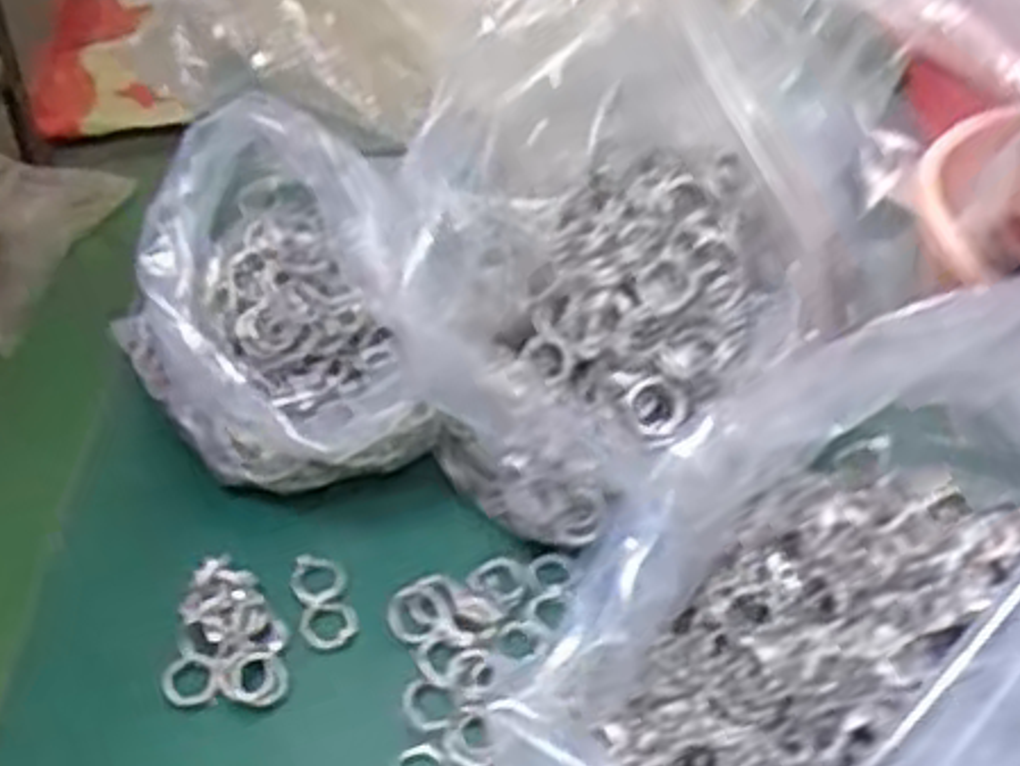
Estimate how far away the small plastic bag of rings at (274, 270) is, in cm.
56.6
